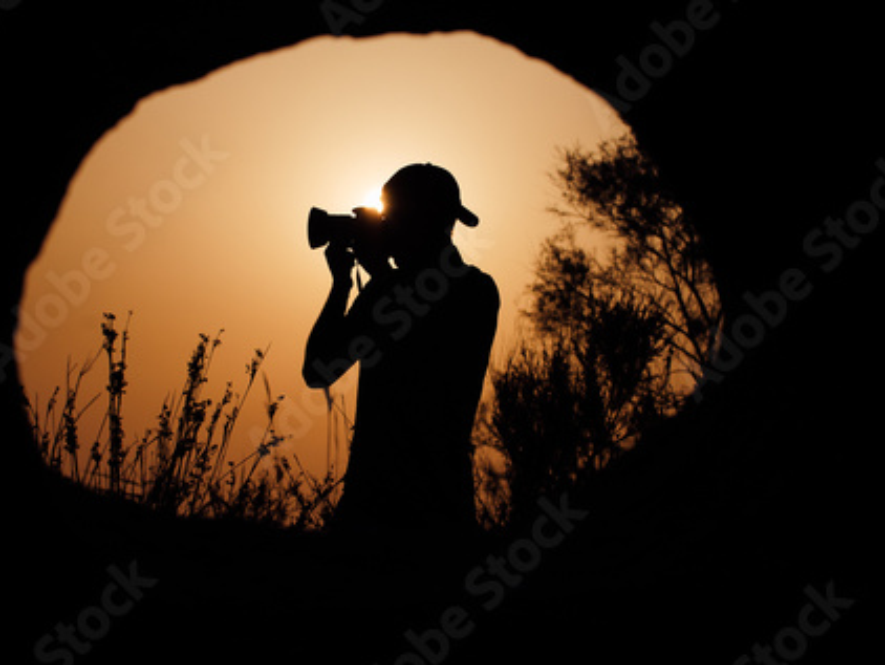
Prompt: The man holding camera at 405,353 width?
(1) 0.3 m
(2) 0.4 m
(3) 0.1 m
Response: (2) 0.4 m

